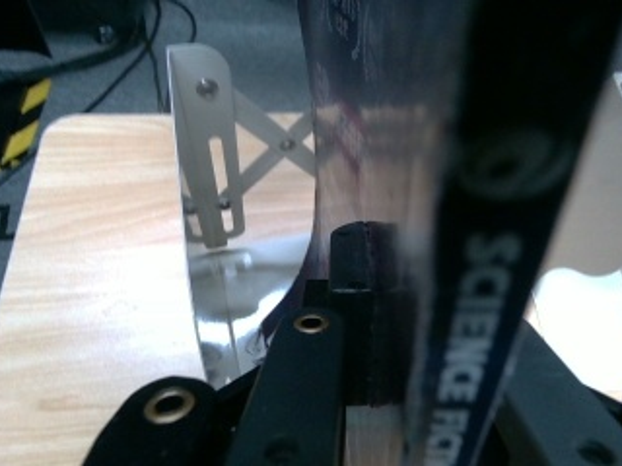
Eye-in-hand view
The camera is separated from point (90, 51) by 128.0 cm.
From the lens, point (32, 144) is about 109.3 cm away.
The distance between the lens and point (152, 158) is 35.4 cm.
